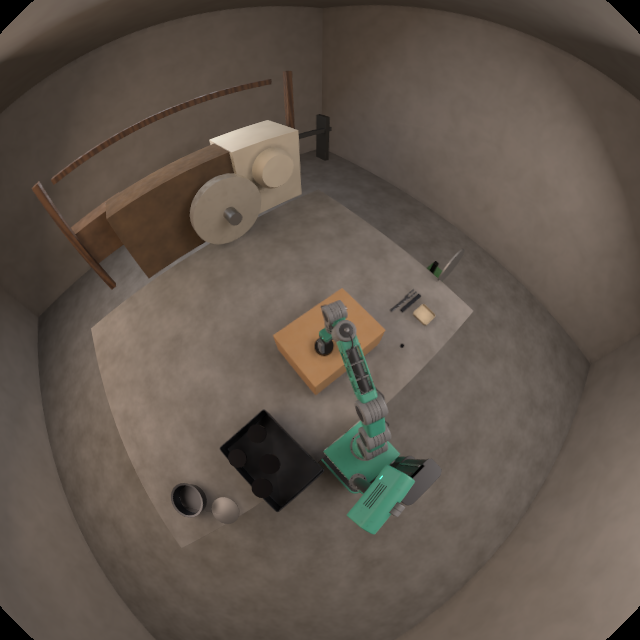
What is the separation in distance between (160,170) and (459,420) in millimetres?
3402

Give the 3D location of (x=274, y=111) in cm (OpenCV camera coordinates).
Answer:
(-76.5, -350.7, 331.8)

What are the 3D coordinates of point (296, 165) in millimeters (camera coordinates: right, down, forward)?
(-214, -1409, 2065)

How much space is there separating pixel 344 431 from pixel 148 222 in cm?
199.9

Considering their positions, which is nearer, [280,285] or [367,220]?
[280,285]

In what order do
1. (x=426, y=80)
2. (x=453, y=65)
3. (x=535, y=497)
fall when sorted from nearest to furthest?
(x=535, y=497) < (x=453, y=65) < (x=426, y=80)

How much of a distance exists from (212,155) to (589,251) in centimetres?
398.7

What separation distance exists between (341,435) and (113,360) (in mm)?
1753

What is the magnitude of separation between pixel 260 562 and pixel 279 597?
41.2 centimetres

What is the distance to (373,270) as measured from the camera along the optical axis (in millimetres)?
1922

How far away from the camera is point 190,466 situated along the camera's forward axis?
122.9cm

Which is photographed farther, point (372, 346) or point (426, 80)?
point (426, 80)

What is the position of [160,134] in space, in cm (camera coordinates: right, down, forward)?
(-223.5, -260.0, 247.6)

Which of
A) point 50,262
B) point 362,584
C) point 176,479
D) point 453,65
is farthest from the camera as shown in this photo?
point 50,262

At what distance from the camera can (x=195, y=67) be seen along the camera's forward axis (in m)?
1.983

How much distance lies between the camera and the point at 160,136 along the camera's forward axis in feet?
8.199

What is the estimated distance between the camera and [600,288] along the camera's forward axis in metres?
1.784

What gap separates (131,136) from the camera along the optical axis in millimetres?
2193

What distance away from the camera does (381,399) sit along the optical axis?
33.68 inches

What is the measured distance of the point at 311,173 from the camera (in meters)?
3.973

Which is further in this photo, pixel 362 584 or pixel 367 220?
pixel 367 220

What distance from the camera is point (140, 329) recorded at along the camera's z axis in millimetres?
1665

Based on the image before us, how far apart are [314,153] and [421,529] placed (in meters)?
5.908
